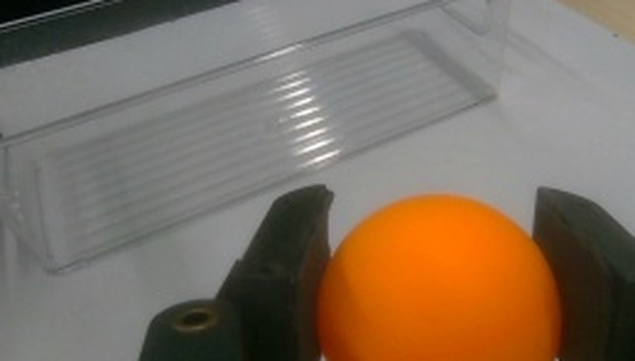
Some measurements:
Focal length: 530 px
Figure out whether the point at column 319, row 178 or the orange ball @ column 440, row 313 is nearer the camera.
Should be the orange ball @ column 440, row 313.
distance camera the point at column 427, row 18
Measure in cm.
I'd say 24.5 cm.
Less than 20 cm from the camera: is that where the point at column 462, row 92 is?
no
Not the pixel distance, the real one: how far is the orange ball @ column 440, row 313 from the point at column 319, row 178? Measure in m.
0.209 m
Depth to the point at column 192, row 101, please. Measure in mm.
Roughly 229 mm from the viewpoint.
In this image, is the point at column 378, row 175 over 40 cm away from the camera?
no
